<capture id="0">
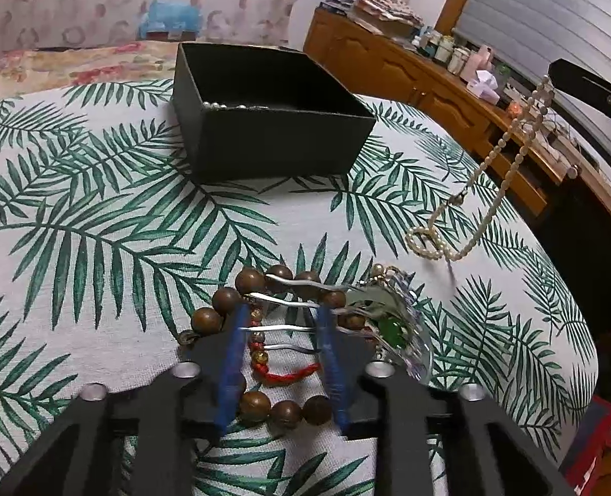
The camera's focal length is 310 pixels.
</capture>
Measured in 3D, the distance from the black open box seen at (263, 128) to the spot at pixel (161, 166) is 7.6 centimeters.
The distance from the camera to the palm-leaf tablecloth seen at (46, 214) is 13.6 centimeters.
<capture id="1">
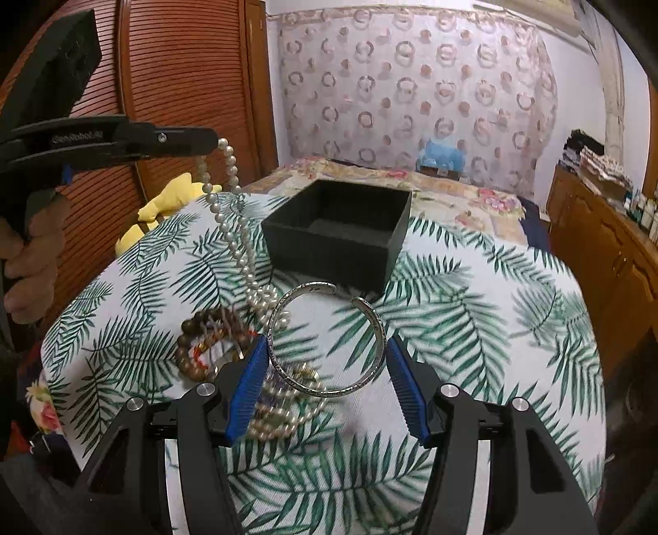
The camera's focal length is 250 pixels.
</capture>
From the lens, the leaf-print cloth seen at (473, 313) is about 20.8 centimeters away.
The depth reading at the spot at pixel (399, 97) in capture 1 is 153.6 centimeters.
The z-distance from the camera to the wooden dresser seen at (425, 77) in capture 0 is 123.1 centimeters.
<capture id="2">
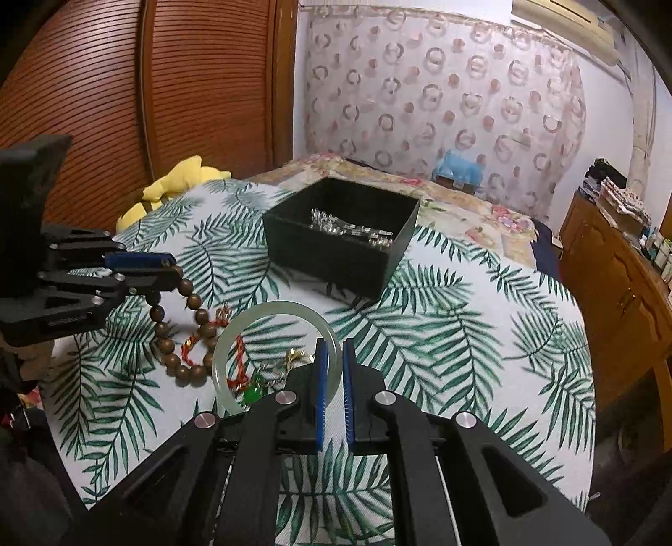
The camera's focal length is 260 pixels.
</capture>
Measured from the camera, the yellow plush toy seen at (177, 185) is 60.8 centimeters away.
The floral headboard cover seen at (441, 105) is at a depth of 147.1 centimeters.
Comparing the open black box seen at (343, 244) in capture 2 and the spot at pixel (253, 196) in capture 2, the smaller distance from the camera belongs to the open black box seen at (343, 244) in capture 2.
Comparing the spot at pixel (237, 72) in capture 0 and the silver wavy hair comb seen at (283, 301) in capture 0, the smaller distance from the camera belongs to the silver wavy hair comb seen at (283, 301) in capture 0.
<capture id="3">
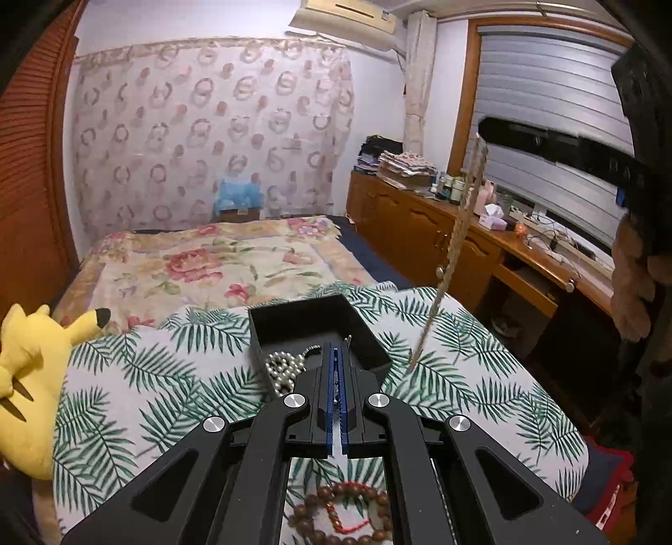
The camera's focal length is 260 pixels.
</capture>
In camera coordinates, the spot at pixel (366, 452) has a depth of 6.7 centimeters.
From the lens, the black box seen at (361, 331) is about 31.2 centimeters away.
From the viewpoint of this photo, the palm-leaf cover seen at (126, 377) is 22.8 centimeters away.
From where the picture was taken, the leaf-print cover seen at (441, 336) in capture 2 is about 20.7 centimeters away.
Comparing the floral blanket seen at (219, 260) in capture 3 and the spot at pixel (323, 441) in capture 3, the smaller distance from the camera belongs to the spot at pixel (323, 441) in capture 3.
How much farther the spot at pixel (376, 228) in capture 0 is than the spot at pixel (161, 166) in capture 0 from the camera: 3.2 centimeters.
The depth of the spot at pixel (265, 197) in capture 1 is 42.9 centimeters.
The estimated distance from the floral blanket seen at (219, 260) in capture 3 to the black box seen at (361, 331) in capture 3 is 90.0 centimeters.
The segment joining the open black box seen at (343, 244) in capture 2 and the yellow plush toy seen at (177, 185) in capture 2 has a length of 65.7 centimeters.
